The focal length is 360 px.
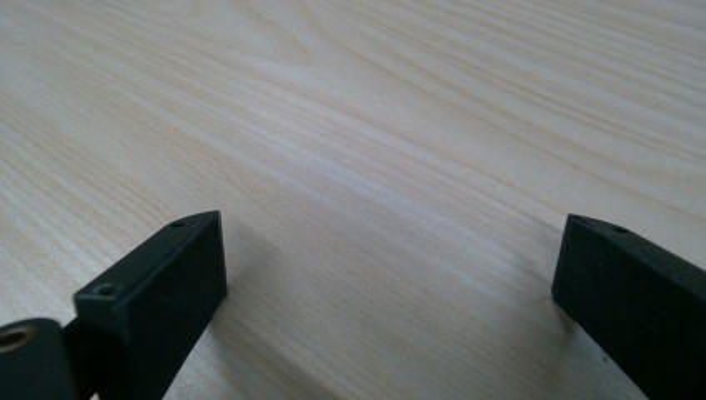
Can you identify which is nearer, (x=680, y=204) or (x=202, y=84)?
(x=680, y=204)

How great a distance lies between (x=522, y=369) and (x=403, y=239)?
4.4 centimetres

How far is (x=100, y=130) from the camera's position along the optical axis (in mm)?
124

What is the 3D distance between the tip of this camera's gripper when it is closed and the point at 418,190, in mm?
15

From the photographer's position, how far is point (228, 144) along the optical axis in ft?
0.398

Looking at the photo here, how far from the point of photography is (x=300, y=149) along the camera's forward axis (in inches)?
4.75

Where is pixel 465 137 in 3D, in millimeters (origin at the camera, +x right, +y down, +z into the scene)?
(38, -21, 123)

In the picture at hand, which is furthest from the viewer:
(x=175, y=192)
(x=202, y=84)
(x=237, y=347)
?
(x=202, y=84)

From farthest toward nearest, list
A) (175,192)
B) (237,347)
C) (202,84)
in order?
(202,84) → (175,192) → (237,347)

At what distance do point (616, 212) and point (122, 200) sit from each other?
0.152m

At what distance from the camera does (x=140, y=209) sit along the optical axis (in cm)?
11.0

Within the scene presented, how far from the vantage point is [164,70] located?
5.41 inches

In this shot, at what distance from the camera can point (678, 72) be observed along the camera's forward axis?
137 millimetres

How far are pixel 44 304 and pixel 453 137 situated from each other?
0.426 ft

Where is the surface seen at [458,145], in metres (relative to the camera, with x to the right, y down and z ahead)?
(0.036, -0.018, 0.121)

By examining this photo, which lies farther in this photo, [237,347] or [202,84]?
[202,84]

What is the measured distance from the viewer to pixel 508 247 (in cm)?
10.5

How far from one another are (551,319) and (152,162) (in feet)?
0.422

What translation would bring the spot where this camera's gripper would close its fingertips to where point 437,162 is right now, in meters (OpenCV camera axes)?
(0.019, -0.019, 0.006)

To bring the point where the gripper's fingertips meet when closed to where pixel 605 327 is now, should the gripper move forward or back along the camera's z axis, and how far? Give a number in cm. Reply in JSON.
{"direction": "back", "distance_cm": 4.1}

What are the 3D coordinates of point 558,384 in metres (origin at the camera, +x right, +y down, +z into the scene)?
(0.051, 0.046, 0.089)

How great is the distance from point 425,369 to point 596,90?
0.118 m

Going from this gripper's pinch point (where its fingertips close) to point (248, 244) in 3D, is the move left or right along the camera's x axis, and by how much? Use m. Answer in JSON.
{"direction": "left", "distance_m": 0.039}

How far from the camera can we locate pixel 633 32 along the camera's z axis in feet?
0.484

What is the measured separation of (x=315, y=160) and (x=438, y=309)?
0.059m

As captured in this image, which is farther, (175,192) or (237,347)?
(175,192)

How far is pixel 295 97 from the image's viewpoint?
13.1cm
